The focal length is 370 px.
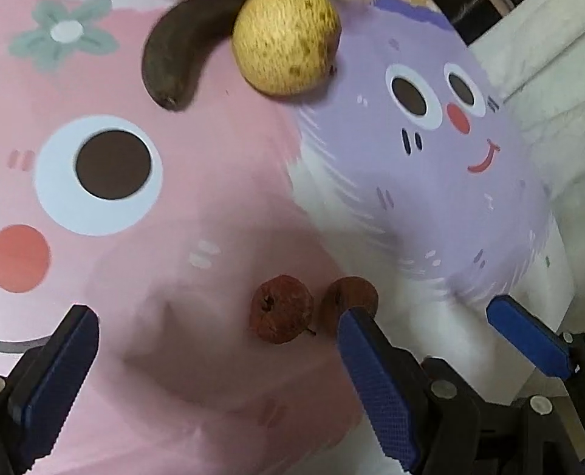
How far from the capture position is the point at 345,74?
26.9 cm

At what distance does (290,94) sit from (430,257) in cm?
14.8

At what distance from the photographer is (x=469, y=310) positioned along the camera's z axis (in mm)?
265

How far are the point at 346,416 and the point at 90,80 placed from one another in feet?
0.802

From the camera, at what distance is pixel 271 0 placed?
17.7 cm

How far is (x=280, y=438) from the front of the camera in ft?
0.589

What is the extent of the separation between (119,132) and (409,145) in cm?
20.8

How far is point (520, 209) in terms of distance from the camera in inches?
13.41

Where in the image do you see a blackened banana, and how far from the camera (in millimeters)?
(175,44), 183 millimeters

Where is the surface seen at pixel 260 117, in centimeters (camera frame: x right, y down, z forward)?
(-1.8, -7.3, 22.2)

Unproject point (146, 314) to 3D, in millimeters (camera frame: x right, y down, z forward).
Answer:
(-67, 37, 165)

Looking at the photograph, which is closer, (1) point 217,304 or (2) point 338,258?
(1) point 217,304

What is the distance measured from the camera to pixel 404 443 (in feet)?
0.239

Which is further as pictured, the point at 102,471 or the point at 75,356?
the point at 102,471

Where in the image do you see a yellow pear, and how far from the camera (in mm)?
(285, 36), 178 mm

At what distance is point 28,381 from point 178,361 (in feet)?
0.342

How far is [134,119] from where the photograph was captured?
186 millimetres

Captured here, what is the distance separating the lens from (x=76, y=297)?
0.152 meters

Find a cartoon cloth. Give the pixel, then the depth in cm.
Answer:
[94, 167], 17.0 cm
